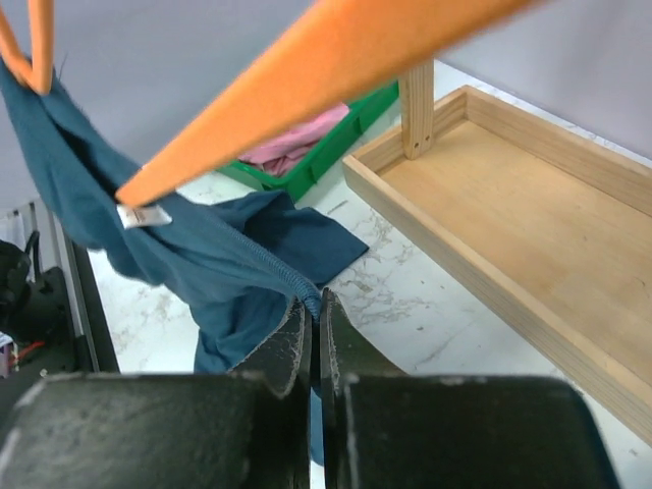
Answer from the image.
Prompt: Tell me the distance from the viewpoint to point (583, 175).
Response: Maybe 50.2 cm.

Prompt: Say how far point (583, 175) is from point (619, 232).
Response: Straight line: 9.0 cm.

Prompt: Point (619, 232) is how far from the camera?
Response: 45.2 cm, roughly.

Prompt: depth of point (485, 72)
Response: 68.0 cm, roughly.

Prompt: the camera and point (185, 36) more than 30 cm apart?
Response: yes

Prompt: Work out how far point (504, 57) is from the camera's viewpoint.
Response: Approximately 62.9 cm.

